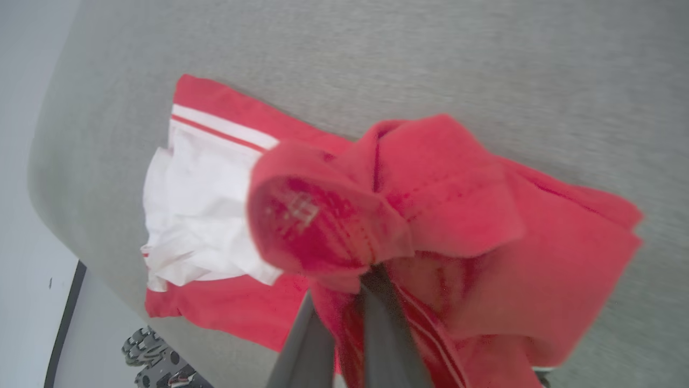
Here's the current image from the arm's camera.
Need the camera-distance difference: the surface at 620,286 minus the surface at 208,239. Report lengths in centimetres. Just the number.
-6.1

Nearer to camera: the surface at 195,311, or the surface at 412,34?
surface at 412,34

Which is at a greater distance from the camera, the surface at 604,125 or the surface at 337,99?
surface at 337,99

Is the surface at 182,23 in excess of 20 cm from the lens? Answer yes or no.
Yes

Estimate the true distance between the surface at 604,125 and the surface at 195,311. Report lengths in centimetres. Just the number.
27.6

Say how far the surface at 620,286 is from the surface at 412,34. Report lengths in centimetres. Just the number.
17.3

